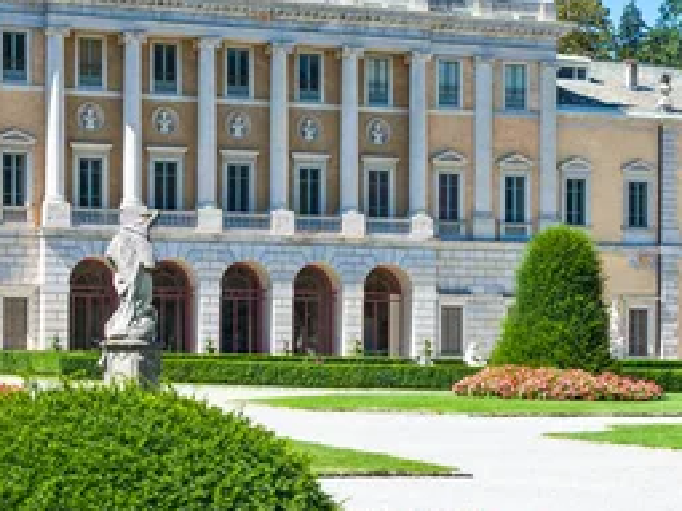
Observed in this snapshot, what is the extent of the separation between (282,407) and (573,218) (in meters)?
32.6

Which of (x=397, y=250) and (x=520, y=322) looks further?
(x=397, y=250)

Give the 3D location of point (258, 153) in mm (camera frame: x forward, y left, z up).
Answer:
(62304, 2659, 3269)

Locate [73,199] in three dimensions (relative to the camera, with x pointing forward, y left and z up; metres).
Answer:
(59.93, 8.22, 1.73)

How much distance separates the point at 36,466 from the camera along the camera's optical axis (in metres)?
7.90

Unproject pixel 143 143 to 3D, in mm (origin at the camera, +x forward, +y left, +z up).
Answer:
(60601, 6160, 3501)

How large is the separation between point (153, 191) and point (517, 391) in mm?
26360

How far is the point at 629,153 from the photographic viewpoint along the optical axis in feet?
215

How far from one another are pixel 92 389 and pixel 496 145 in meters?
56.1

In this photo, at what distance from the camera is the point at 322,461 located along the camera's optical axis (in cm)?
2032

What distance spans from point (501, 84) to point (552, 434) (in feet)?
126

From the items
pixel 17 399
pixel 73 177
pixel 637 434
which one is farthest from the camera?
pixel 73 177

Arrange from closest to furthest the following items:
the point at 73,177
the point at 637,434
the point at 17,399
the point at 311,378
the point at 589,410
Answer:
the point at 17,399 → the point at 637,434 → the point at 589,410 → the point at 311,378 → the point at 73,177

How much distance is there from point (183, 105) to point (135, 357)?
36.0m

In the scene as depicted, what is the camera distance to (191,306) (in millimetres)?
60758

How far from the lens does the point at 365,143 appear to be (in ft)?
208

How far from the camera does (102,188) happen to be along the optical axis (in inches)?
2381

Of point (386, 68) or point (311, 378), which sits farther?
point (386, 68)

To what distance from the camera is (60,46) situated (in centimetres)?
5945

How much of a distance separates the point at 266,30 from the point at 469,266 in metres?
10.2

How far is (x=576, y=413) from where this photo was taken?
32.0 metres

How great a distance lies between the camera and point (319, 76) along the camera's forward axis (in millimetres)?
63245

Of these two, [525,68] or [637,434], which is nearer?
[637,434]
